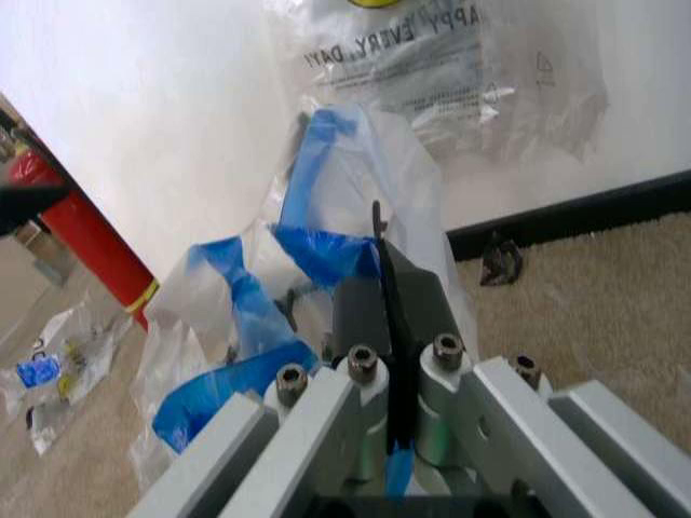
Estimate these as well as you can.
Using depth, how far is point (260, 192) from point (639, 329)?
=> 56.5 cm
From where the camera is, is point (631, 44) the more distant one compared to point (600, 296)?
=> no
Who is nearer to the camera, point (639, 329) or point (216, 49)?
=> point (639, 329)
the camera and point (260, 192) more than 130 cm apart?
=> no
